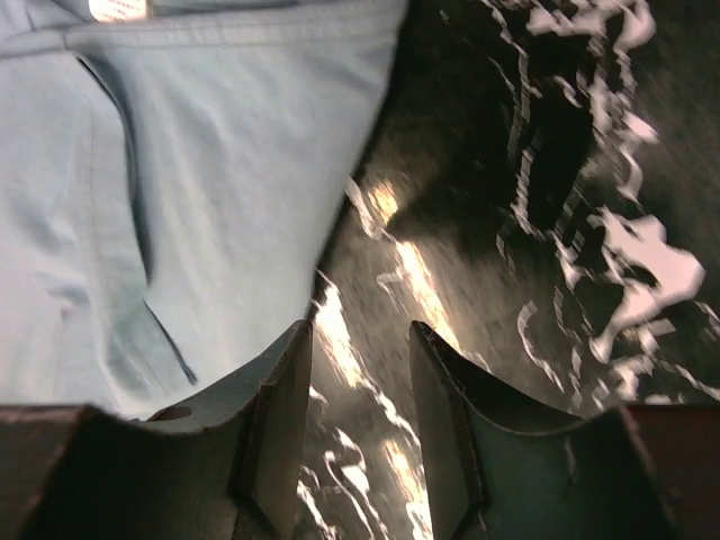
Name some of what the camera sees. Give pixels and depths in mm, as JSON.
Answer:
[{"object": "shirt", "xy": [170, 203], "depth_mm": 209}]

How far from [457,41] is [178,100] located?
0.12 metres

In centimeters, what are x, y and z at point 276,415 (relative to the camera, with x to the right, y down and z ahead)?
(-1.8, 2.9, 9.0)

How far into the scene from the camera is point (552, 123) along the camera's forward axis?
0.14 meters

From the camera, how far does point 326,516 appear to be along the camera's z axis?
0.28 metres

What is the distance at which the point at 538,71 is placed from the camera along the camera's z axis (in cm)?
13.4

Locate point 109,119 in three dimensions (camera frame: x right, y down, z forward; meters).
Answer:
(-0.116, -0.071, 0.199)

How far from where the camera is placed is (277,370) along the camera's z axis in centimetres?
10.0

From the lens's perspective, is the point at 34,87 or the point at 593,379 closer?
the point at 593,379

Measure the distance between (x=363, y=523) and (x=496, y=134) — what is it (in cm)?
24.0

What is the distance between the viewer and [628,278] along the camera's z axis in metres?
0.15

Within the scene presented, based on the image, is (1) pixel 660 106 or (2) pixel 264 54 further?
(2) pixel 264 54

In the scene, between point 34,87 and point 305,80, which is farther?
point 34,87

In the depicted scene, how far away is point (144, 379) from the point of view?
0.25 metres

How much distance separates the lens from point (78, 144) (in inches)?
8.37

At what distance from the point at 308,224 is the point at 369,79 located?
64mm

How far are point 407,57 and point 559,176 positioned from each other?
2.51 inches

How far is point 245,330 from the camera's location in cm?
22.8
